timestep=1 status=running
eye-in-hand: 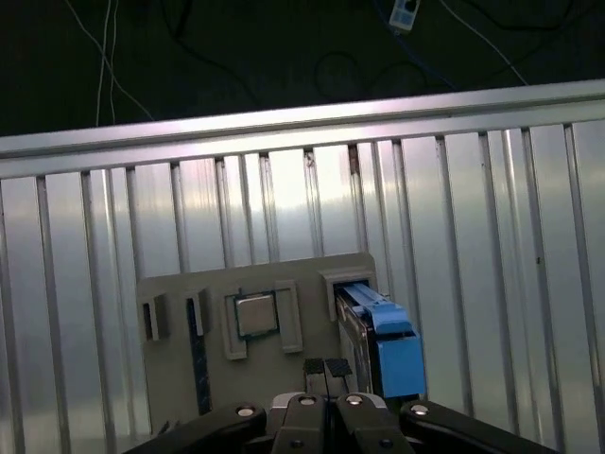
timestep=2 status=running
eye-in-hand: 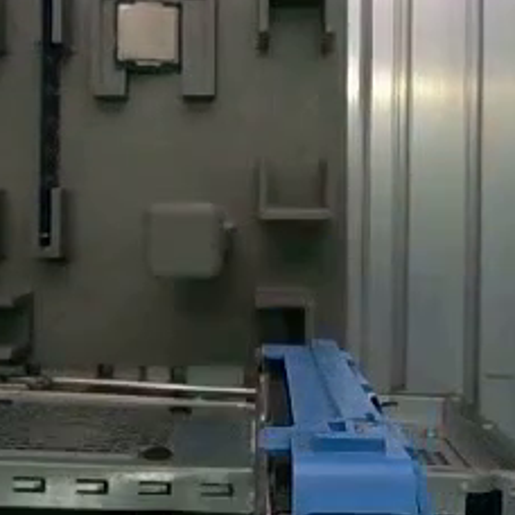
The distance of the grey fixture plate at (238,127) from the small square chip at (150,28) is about 70 mm.
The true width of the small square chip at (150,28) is 33 mm.
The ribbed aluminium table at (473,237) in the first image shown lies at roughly 339 mm from the camera.
